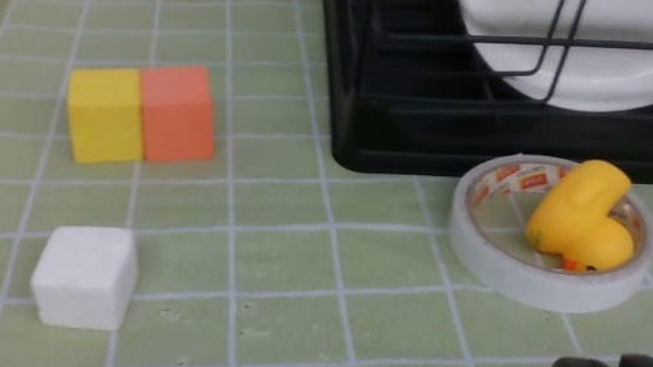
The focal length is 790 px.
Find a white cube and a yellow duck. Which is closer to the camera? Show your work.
White cube: at (85, 277), depth ≈ 33.1 cm
Yellow duck: at (580, 217), depth ≈ 37.0 cm
Comparison: 33.1 < 37.0
Closer to the camera: white cube
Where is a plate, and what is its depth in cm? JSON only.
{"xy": [567, 21], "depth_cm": 44.9}
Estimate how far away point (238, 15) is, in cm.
58.7
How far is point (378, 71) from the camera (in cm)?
48.8
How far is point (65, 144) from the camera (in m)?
0.446
